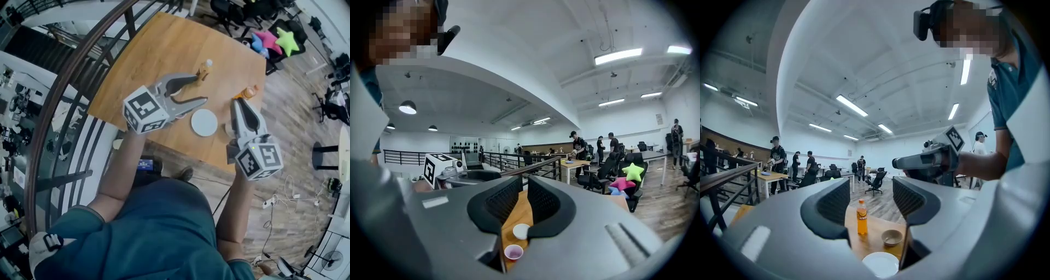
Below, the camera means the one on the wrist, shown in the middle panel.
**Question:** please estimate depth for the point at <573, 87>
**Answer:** 2.90 m

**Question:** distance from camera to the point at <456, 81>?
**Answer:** 2.13 m

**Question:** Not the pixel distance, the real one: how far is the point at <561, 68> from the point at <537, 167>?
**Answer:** 3.04 m

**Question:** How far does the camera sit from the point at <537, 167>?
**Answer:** 1.28 m

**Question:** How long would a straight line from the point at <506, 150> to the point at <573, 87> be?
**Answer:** 5.88 m

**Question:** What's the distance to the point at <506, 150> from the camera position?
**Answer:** 6.47 m

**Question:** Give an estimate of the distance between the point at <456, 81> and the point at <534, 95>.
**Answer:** 2.97 m

